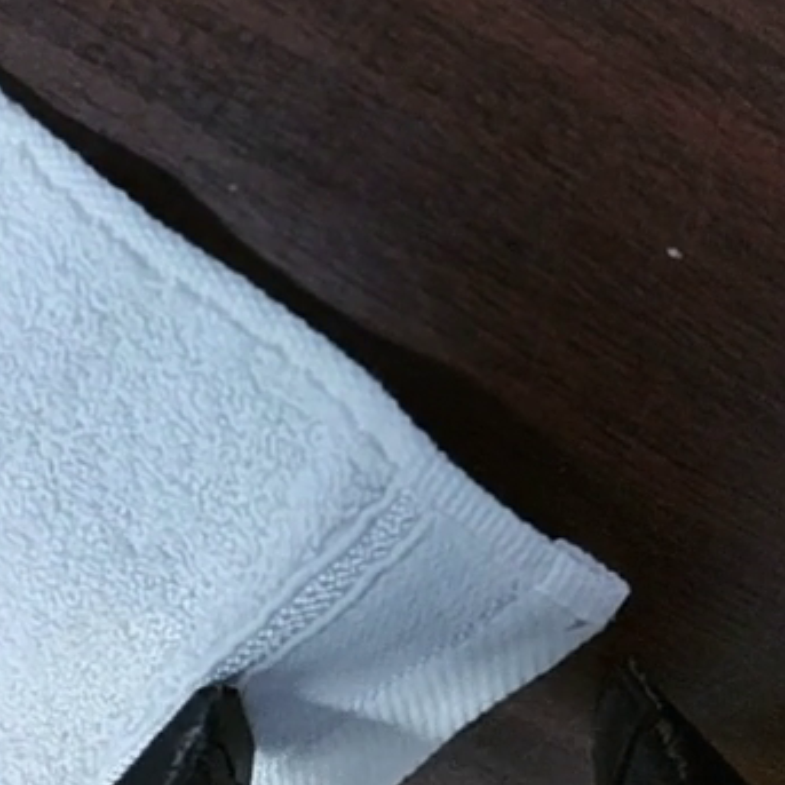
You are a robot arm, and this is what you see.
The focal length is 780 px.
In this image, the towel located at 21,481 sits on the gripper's left.
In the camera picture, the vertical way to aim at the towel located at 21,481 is up.
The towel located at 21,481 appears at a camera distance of 4 inches.
